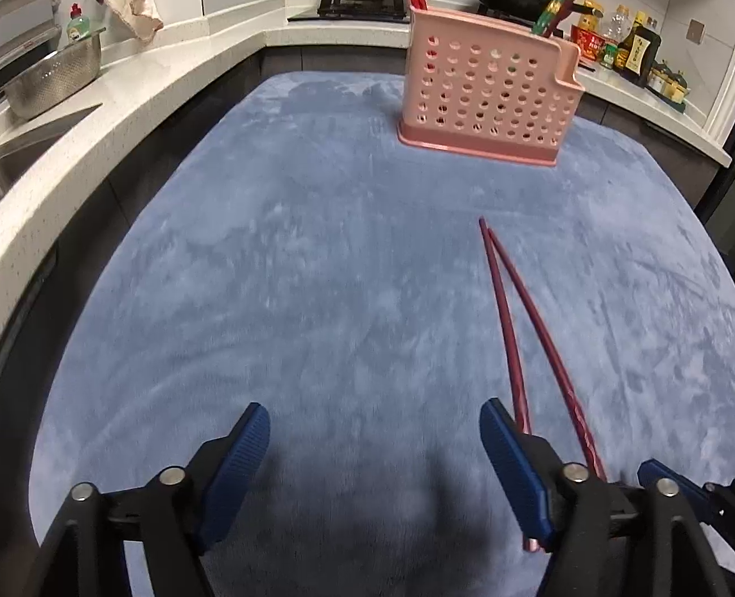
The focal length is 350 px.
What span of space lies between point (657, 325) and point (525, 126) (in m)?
0.230

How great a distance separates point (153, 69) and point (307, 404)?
0.582 metres

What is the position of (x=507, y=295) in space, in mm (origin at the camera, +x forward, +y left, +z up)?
(225, -96, 3)

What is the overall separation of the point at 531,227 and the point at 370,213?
0.137 meters

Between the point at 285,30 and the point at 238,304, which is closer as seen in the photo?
the point at 238,304

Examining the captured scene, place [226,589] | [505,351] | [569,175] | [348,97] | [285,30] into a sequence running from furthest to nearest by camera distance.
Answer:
[285,30], [348,97], [569,175], [505,351], [226,589]

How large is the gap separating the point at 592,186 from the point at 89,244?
0.552 metres

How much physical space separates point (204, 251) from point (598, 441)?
0.300 meters

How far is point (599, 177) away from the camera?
34.2 cm

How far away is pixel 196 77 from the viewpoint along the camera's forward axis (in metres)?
0.380

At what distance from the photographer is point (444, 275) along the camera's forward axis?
0.764 feet

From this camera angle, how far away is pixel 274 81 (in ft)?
1.448

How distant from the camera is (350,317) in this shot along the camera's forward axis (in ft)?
0.690

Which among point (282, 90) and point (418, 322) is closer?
point (418, 322)

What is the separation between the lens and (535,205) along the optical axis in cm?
28.9

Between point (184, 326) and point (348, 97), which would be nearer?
point (184, 326)

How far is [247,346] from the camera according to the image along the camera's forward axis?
195mm

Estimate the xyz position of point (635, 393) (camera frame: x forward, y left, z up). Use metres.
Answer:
(0.183, -0.188, -0.064)

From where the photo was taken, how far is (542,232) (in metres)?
0.267

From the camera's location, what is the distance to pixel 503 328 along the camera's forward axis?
8.21 inches

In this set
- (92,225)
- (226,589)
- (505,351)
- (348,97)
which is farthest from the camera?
(348,97)

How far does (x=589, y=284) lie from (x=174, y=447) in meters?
0.309

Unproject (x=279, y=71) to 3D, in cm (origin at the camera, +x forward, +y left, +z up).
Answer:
(63.4, 19.6, 50.5)
